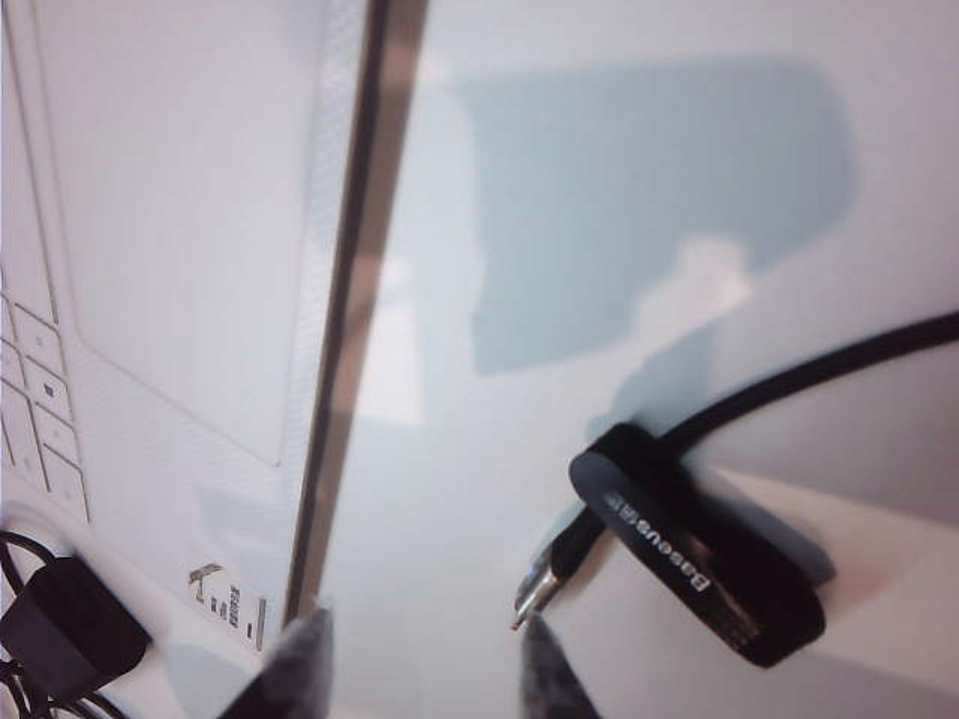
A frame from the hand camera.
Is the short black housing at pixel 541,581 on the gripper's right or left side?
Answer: right
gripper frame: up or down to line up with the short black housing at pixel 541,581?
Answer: down
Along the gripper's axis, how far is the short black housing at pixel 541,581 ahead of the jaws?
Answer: 3.2 centimeters
